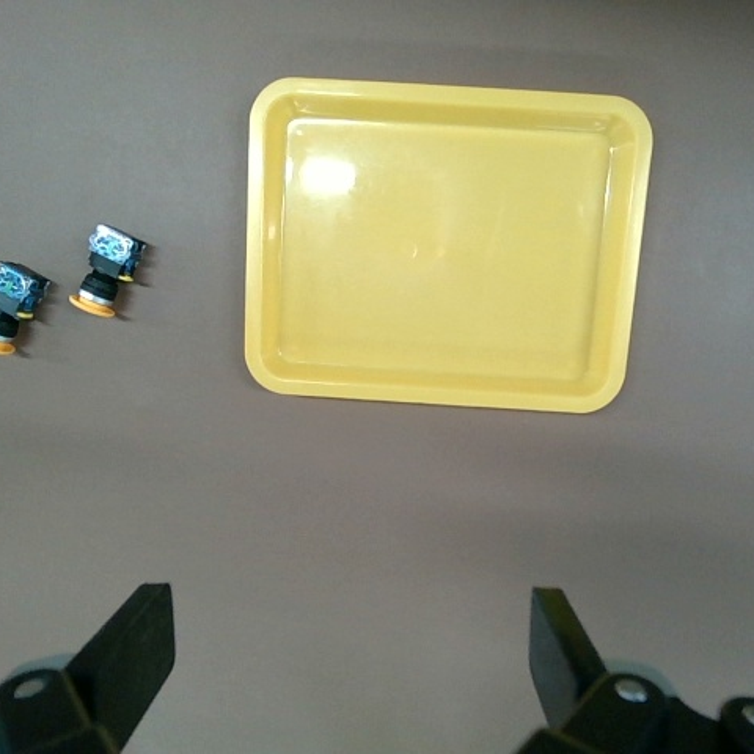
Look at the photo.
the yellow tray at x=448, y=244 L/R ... right
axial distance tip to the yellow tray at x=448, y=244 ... 399 mm
